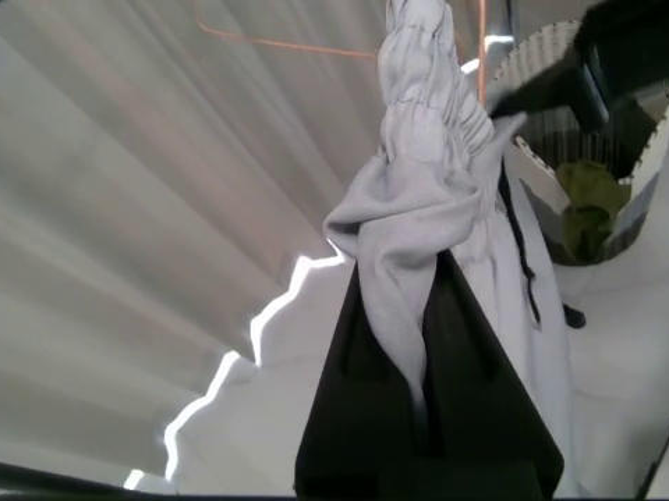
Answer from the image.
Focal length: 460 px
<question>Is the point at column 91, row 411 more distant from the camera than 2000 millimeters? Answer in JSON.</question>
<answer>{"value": false}</answer>
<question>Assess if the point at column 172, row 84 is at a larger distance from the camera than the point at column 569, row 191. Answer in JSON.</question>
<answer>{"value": true}</answer>
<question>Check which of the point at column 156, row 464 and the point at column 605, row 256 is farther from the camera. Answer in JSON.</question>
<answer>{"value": "point at column 156, row 464"}</answer>
